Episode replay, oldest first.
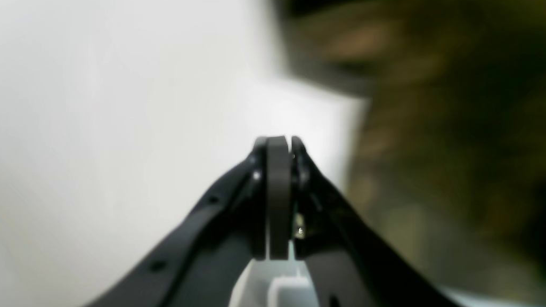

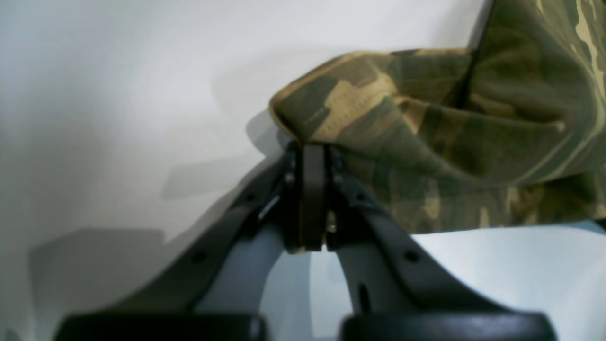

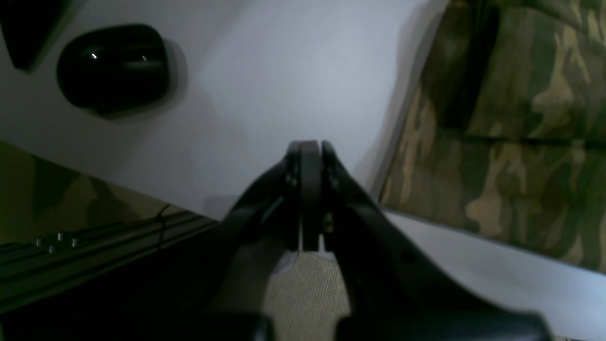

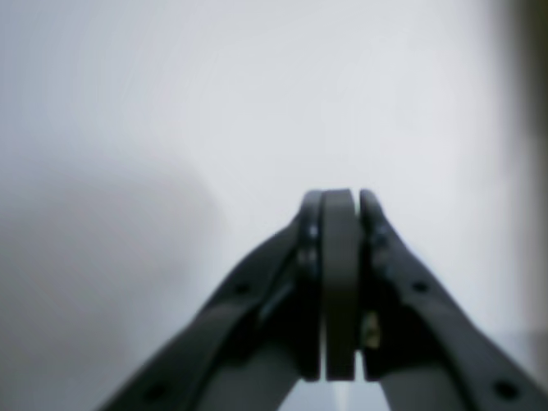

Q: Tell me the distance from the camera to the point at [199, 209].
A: about 0.158 m
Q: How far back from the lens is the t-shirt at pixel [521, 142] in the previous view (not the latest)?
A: about 0.161 m
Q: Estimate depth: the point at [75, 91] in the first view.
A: about 0.174 m
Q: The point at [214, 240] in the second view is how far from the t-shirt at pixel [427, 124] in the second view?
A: about 0.112 m
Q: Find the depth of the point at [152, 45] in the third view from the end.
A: about 0.110 m
